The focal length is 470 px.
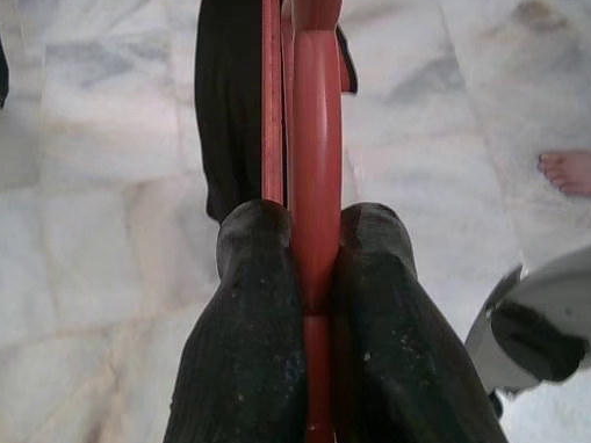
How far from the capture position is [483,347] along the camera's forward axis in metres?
0.433

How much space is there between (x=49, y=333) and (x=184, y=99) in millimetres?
485

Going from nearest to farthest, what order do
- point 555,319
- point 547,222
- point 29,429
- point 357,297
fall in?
point 357,297 < point 555,319 < point 29,429 < point 547,222

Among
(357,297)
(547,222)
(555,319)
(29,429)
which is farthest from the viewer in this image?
(547,222)

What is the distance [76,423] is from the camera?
0.693 m

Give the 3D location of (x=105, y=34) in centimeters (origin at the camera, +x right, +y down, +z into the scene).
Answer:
(-39.6, -39.0, 93.9)

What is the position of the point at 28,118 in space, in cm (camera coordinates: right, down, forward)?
(-51.5, -19.8, 86.4)

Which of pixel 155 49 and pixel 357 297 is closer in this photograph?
pixel 357 297

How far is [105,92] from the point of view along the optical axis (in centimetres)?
89.1

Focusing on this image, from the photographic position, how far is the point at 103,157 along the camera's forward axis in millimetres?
845

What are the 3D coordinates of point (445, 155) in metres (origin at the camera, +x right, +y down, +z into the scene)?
(0.280, -0.123, 0.893)

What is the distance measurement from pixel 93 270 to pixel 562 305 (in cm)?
67.9

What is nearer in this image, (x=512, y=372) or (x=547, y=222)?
(x=512, y=372)

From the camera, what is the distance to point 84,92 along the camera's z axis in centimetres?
88.9

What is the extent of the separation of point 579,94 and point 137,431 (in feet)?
3.374

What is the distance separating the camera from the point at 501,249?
83.2 cm

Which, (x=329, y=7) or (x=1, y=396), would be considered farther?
(x=1, y=396)

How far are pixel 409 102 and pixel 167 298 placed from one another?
0.590 m

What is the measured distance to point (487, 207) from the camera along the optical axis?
86.1 centimetres

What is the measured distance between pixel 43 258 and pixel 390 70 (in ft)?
2.454

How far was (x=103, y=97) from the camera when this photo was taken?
88.7 cm

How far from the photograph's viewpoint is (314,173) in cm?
8.2

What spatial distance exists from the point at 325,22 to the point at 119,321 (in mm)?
750
